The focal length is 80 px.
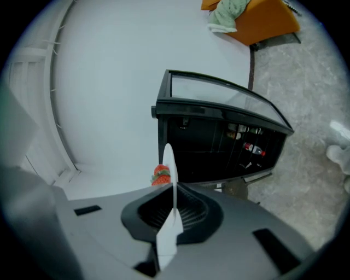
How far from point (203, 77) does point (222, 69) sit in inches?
19.24

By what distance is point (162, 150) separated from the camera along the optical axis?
1.018ft

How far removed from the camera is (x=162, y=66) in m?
0.573

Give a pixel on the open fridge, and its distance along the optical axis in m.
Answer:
(219, 147), 0.651 m

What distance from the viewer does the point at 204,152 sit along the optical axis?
662mm

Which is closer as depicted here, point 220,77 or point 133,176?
point 220,77

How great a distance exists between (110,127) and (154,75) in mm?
688

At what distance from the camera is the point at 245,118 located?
0.233 meters

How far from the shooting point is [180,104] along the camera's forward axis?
0.204 meters

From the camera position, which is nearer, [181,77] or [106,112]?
[181,77]

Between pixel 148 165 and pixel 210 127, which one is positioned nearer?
pixel 210 127

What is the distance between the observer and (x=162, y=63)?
1.833 ft

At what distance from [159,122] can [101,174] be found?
1.460 meters

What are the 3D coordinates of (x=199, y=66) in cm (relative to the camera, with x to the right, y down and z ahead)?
(21.7, -67.1, 59.4)

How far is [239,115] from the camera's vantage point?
22.7cm

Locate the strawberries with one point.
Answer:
(160, 175)

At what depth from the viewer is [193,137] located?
618mm

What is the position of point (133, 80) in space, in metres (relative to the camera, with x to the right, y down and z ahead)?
(-0.373, -0.535, 0.592)

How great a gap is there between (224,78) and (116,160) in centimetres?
157.6

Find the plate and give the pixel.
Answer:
[169, 164]
